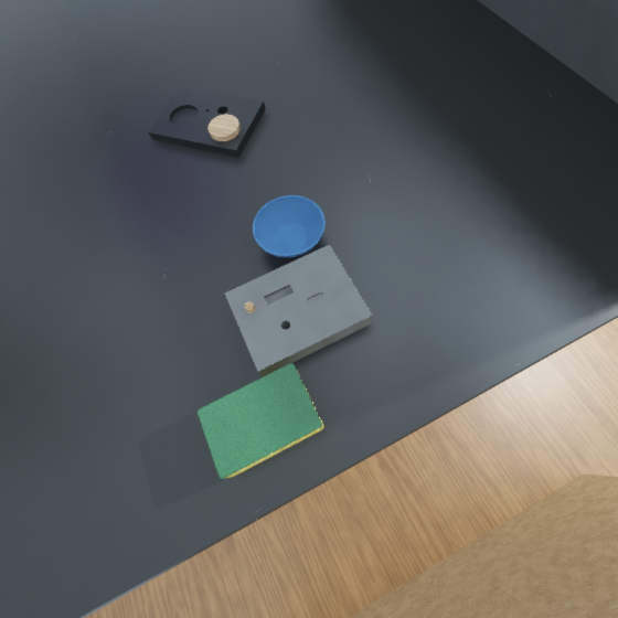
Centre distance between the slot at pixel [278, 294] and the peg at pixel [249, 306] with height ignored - 34 millimeters
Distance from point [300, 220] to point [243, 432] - 266 millimeters
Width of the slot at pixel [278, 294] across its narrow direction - 12 millimeters
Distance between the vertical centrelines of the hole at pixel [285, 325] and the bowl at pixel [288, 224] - 129 millimeters
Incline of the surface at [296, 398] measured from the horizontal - 0°
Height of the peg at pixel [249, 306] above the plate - 8 millimeters
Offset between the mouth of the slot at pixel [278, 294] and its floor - 6 millimeters
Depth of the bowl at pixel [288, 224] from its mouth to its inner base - 26 millimeters
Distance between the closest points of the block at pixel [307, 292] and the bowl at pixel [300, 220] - 5 millimeters
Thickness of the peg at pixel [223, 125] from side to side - 46 millimeters
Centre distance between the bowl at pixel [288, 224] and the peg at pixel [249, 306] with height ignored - 116 millimeters
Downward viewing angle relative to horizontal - 67°
